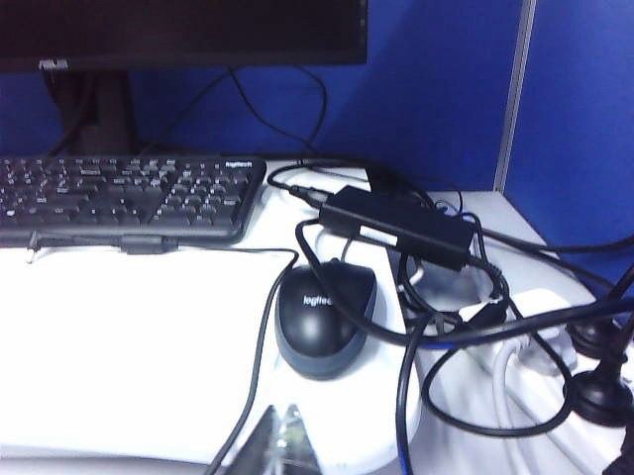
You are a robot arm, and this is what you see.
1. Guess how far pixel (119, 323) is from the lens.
30.2 centimeters.
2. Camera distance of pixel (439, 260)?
36.3 centimeters.
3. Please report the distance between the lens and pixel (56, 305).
32.0 centimeters.
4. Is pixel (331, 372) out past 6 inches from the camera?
Yes.
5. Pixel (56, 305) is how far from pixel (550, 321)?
31.2 centimeters.
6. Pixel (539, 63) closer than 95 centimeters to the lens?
Yes.
